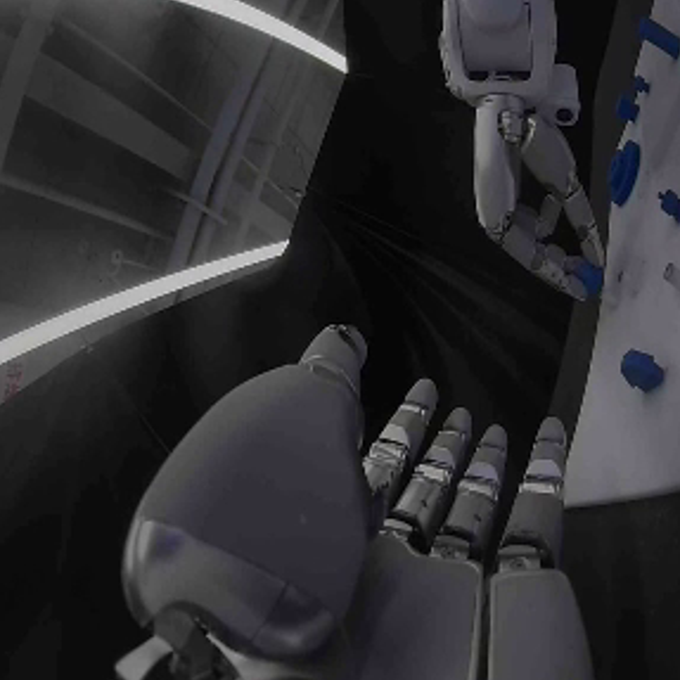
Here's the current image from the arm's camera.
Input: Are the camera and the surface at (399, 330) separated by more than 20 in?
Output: Yes.
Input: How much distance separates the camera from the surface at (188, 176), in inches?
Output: 91.3 in.
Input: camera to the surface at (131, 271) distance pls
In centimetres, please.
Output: 224.4 cm.
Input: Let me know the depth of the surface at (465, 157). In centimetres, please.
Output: 120.8 cm.
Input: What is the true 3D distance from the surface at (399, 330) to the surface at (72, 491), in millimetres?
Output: 974 mm.
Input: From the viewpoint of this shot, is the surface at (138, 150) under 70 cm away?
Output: No.
